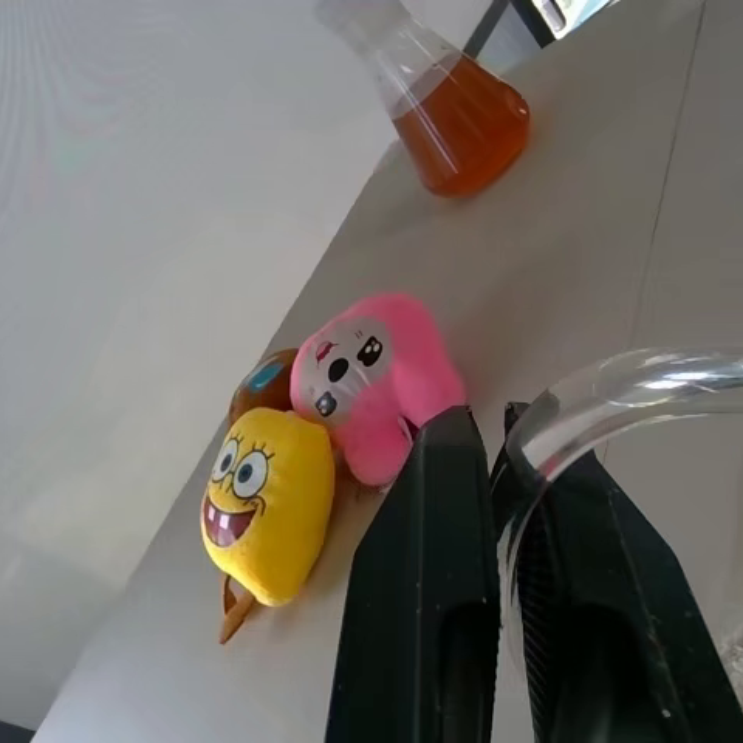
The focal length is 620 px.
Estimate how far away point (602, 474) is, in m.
0.075
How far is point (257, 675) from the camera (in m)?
0.282
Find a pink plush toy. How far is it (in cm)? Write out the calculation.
Location: (372, 375)
Edges: (329, 428), (437, 331)
Size in pixels = sqrt((437 - 329)^2 + (428 - 331)^2) = 145 px
Actual size ≈ 7.2 cm
Distance from the camera = focal length * actual size / size in pixels = 620 * 7.2 / 145 = 30.8 cm
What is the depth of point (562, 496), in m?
0.071
